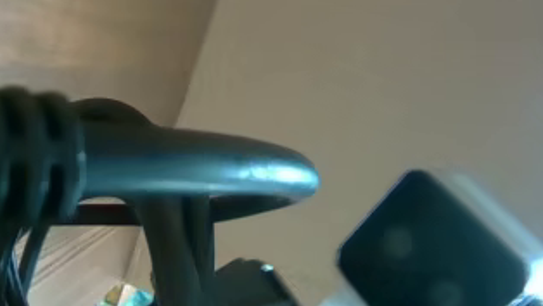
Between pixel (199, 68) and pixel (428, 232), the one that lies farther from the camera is pixel (199, 68).
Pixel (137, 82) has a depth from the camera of 68.2 centimeters.
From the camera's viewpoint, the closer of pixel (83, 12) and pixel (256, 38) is pixel (83, 12).
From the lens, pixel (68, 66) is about 49.1 centimeters away.
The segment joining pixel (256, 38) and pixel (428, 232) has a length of 77.1 centimeters.
